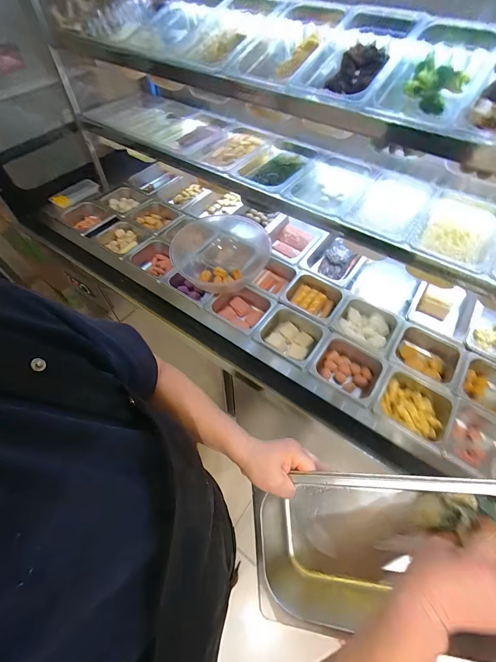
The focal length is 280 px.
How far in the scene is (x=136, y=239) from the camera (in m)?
1.090

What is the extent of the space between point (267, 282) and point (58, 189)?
3.038ft

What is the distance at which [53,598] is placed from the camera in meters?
0.157

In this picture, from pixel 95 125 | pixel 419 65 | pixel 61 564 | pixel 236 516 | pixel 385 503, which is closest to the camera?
pixel 61 564

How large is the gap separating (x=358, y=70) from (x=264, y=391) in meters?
0.826

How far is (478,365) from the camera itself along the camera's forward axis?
807mm

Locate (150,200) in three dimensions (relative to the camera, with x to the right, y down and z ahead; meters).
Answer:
(-0.400, -0.536, 1.167)

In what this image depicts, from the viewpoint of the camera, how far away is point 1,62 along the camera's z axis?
1.231 m

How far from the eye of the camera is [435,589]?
0.895 ft

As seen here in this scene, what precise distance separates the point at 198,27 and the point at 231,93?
0.294 meters

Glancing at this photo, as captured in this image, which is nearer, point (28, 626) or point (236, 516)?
point (28, 626)

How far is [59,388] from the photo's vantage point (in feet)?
0.690

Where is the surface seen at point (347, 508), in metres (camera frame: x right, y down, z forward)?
(0.140, 0.251, 0.401)

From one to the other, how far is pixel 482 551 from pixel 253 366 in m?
0.557

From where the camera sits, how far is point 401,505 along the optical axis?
372 mm

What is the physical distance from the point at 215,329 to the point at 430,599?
0.657m

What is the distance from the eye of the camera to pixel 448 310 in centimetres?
93.9

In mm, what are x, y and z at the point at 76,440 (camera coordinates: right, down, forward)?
(-119, 76, 198)

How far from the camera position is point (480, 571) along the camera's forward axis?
0.267 meters

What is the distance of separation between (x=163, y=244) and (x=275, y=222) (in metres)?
0.428

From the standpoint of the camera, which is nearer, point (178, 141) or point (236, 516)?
point (178, 141)

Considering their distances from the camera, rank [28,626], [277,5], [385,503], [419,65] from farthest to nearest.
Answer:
[277,5]
[419,65]
[385,503]
[28,626]
